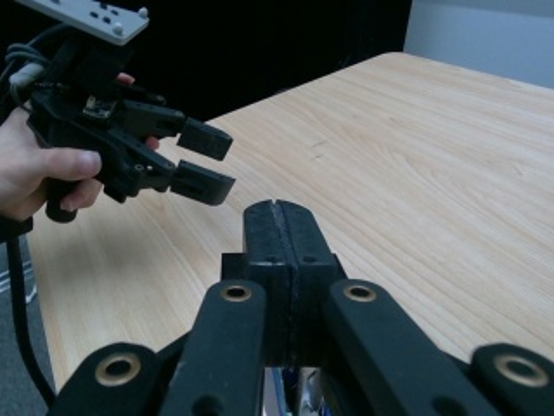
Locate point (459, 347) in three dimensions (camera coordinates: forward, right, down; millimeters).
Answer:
(238, 110, 85)

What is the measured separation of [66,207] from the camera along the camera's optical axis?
0.845ft

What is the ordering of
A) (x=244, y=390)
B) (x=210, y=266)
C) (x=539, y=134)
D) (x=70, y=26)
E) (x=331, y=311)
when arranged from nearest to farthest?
(x=244, y=390)
(x=331, y=311)
(x=70, y=26)
(x=210, y=266)
(x=539, y=134)

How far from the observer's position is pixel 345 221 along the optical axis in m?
0.332

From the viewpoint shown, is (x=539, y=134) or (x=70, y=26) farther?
(x=539, y=134)

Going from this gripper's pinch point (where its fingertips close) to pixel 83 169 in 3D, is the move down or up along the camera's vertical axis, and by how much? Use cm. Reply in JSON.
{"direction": "up", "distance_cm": 3.1}

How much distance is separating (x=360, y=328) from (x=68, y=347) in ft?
0.860

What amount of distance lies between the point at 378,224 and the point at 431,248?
0.046m

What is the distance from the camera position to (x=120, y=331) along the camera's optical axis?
0.854 ft

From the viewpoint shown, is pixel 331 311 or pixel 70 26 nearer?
pixel 331 311

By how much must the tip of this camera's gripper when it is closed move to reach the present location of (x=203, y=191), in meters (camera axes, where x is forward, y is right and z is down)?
(0.140, -0.048, -0.018)

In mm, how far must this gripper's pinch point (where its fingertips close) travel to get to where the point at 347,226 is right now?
222

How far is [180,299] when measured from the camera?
0.917 ft

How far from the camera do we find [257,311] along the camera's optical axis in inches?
2.59

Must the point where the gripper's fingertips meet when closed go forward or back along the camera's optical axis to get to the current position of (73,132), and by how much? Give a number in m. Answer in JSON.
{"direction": "forward", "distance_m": 0.104}

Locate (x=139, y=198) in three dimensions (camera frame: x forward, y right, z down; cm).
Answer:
(38.2, -14.4, -1.0)

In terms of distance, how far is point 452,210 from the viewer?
0.331 metres

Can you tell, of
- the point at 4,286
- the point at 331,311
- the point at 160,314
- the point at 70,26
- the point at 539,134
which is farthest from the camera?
the point at 4,286

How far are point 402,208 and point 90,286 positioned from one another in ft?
0.892

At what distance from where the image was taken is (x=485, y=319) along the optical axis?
25.1 centimetres

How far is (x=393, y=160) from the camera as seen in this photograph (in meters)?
0.396

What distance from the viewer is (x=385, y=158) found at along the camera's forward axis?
0.401 meters

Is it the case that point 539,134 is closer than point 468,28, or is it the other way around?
point 539,134

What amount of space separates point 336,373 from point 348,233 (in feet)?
0.836

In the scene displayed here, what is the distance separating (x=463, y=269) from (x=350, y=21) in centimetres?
105.5

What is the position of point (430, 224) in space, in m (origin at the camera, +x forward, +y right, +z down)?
(0.322, 0.125, 0.014)

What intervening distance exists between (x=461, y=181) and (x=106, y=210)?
34.4 centimetres
